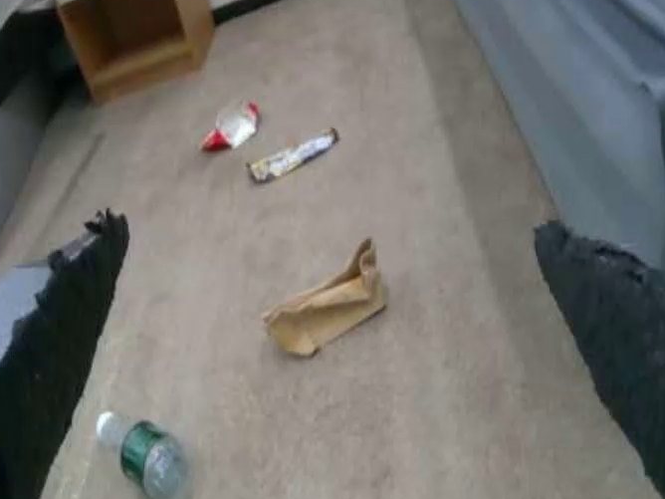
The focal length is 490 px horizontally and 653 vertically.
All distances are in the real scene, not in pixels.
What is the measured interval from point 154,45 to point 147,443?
1.327 m

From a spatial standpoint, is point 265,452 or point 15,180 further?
point 15,180

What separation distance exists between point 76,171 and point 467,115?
1.066 m

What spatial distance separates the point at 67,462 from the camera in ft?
2.252

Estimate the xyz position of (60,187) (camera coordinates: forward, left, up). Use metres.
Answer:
(1.293, 0.767, 0.130)

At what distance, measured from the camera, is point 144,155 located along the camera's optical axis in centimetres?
127.7

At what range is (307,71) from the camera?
134.0 centimetres

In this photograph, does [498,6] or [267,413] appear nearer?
[267,413]

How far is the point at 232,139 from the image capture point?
1.173 metres

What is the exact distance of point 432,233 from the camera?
804 mm

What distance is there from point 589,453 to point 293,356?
14.78 inches

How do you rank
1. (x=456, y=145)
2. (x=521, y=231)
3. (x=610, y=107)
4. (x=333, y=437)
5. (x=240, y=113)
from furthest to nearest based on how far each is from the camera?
1. (x=240, y=113)
2. (x=456, y=145)
3. (x=521, y=231)
4. (x=333, y=437)
5. (x=610, y=107)

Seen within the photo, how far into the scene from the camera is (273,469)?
1.994 ft

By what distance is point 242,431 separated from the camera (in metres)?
0.651

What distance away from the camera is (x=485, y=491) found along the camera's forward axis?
0.537 m

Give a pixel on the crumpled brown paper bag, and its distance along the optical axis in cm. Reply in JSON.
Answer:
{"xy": [329, 304], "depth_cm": 69.9}

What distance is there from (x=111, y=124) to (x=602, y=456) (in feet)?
4.767

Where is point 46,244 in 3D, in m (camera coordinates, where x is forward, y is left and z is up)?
(1.115, 0.696, 0.009)
